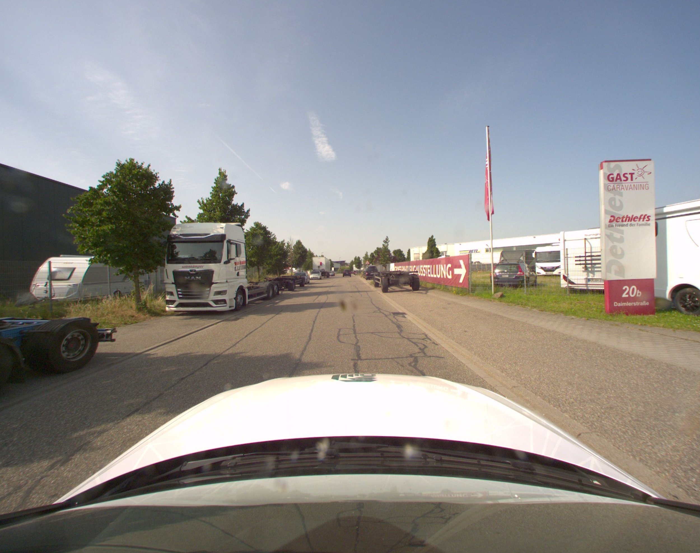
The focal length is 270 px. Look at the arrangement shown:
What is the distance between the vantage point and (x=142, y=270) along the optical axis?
35.3 feet

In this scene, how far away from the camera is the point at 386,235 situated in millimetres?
25655

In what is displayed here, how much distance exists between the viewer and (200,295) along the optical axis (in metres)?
10.4

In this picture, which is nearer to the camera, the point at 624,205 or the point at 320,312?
the point at 624,205

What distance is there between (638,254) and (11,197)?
31.4 metres

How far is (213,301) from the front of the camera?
10.3 metres

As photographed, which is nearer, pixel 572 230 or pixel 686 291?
pixel 686 291

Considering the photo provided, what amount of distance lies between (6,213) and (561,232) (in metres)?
31.5

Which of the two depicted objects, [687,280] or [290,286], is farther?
[290,286]

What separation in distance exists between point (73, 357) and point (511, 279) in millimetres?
14370

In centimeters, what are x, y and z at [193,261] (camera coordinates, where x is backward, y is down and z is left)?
(-1026, -55, 594)

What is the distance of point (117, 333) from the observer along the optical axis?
218 inches

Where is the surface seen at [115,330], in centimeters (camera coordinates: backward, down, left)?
(-556, 109, 479)

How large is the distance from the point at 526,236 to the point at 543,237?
3.48 m

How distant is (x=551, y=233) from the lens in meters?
61.1

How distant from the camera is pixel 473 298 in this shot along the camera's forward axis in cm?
1193

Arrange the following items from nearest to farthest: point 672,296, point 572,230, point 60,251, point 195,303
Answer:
point 672,296
point 195,303
point 572,230
point 60,251

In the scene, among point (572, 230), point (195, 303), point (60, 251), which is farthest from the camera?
point (60, 251)

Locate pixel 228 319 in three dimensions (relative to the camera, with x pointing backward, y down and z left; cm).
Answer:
(-1002, 154, 448)

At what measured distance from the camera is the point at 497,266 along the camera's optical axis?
1271 centimetres

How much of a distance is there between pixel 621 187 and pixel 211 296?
13.1 metres

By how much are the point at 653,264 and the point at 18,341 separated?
1313 centimetres

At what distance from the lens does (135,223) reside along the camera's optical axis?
10271mm
